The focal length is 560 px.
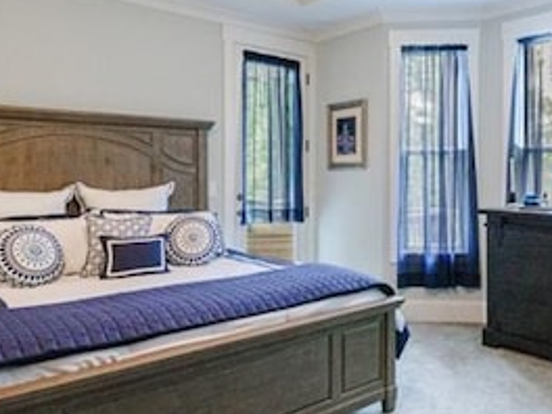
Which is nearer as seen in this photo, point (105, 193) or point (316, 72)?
point (105, 193)

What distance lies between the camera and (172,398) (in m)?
2.13

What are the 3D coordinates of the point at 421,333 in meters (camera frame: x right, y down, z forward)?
(1.11, 0.95, 4.24)

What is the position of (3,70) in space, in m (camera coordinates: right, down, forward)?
(-1.71, -0.87, 3.59)

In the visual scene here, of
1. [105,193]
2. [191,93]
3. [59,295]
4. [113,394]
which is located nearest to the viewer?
[113,394]

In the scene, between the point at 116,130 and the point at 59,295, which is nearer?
the point at 59,295

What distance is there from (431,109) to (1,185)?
3.19m

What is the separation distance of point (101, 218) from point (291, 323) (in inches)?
51.6

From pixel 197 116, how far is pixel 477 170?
7.43 feet

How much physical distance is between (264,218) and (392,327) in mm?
2128

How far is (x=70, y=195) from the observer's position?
3.57 metres

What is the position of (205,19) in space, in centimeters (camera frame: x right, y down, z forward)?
(-54, -149, 443)

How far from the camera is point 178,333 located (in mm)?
2170

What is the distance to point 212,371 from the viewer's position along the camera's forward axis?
7.32ft

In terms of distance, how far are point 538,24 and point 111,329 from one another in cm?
367

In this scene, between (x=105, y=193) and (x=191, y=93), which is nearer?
(x=105, y=193)

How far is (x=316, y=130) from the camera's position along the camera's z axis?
5141mm

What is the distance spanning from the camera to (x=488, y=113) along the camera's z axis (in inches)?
172

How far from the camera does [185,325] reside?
2180mm

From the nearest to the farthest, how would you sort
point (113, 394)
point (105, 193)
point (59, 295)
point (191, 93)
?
point (113, 394), point (59, 295), point (105, 193), point (191, 93)

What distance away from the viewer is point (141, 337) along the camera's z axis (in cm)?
208

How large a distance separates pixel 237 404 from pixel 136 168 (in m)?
2.21

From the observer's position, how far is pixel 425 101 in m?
4.54
